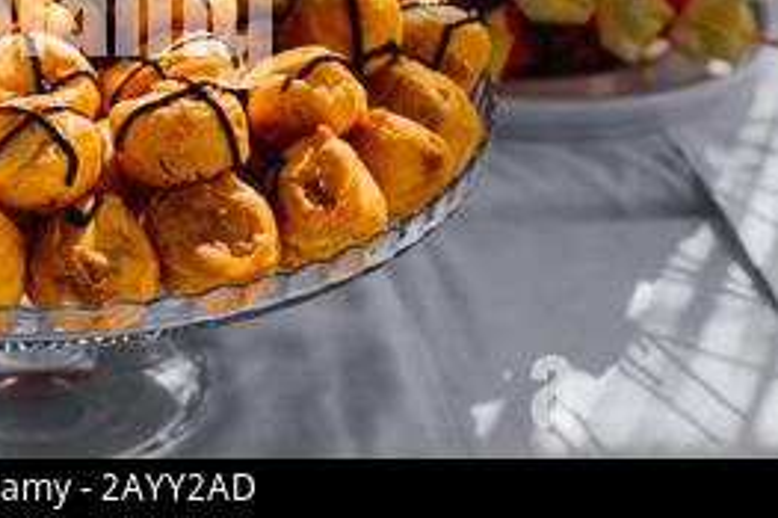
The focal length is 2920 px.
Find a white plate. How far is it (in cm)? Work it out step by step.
Position in the image: (622, 99)
Edges: (498, 119), (770, 72)
Size in pixels = sqrt((770 - 498)**2 + (119 - 72)**2) = 276 px
Real size ~ 11.0 cm
Distance = focal length * real size / size in pixels = 2920 * 11.0 / 276 = 116.4 cm
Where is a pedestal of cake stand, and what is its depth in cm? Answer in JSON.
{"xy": [31, 401], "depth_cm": 102.3}
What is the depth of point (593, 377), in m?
1.017
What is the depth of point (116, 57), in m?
0.961
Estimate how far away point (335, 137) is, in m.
0.921
